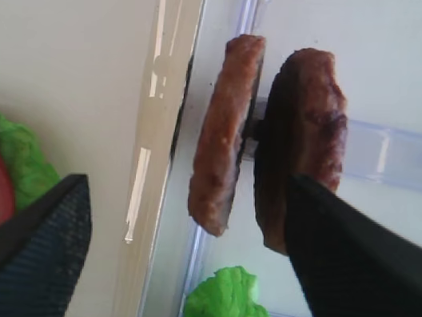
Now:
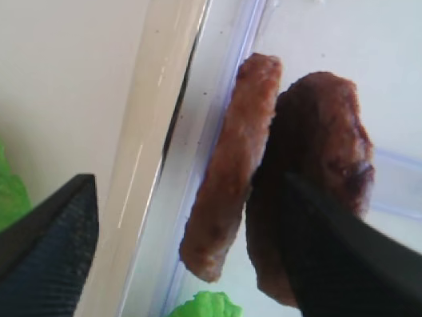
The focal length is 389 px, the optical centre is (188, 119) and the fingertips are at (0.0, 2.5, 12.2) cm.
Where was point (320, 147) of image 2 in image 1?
[301, 106]
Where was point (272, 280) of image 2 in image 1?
[273, 231]
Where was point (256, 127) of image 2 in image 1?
[241, 88]
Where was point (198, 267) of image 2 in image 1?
[203, 216]
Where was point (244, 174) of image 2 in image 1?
[233, 126]
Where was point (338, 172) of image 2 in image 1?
[314, 121]
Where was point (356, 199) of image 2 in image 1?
[330, 142]
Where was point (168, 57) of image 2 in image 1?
[171, 53]
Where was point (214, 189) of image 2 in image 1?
[208, 142]
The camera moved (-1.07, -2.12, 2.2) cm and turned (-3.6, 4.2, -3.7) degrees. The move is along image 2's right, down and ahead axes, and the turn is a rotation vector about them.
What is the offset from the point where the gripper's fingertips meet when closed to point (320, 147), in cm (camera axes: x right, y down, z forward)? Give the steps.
Same point in image 1: (301, 106)
Lens distortion: small
Without the rotation = (301, 106) rotated by (3.6, -4.2, 3.7) degrees = (272, 88)
Disparity in y = 88 - 147 = -59 px
Pixels from centre = 88 - 119 = -31 px
Depth = (focal length × move down - pixels from centre × move ahead) / disparity = (389 × (-2.12) - (-31) × 2.2) / (-59) = (-824.68 - (-68.2)) / (-59) = -756.48 / (-59) = 12.8 cm
Right of the camera = (x - centre x) × depth / focal length = (320 - 188) × 12.8 / 389 = 4.3 cm
Down from the camera = (y - centre y) × depth / focal length = (147 - 119) × 12.8 / 389 = 0.9 cm
From the fingertips = (right, down, depth) - fingertips = (4.3, 0.9, 12.8) - (0.0, 2.5, 12.2) = (4.3, -1.6, 0.6) cm
Between the fingers? maybe
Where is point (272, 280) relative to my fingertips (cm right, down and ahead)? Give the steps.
Same point in image 1: (273, 231)
Lens distortion: small
Without the rotation = (273, 231) rotated by (3.6, -4.2, 3.7) degrees = (236, 208)
Disparity in y = 208 - 280 = -72 px
Pixels from centre = 208 - 119 = 89 px
Depth = (focal length × move down - pixels from centre × move ahead) / disparity = (389 × (-2.12) - 89 × 2.2) / (-72) = (-824.68 - 195.8) / (-72) = -1020.48 / (-72) = 14.2 cm
Right of the camera = (x - centre x) × depth / focal length = (272 - 188) × 14.2 / 389 = 3.1 cm
Down from the camera = (y - centre y) × depth / focal length = (280 - 119) × 14.2 / 389 = 5.9 cm
From the fingertips = (right, down, depth) - fingertips = (3.1, 5.9, 14.2) - (0.0, 2.5, 12.2) = (3.1, 3.4, 2.0) cm
Between the fingers? no
